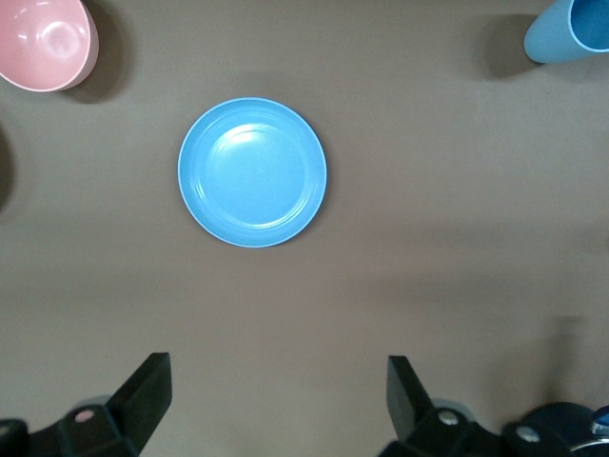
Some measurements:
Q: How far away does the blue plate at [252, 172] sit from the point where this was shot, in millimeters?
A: 508 mm
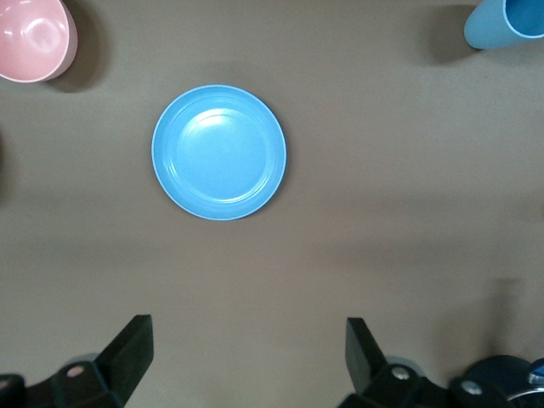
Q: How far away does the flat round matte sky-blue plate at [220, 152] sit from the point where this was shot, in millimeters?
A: 502 mm
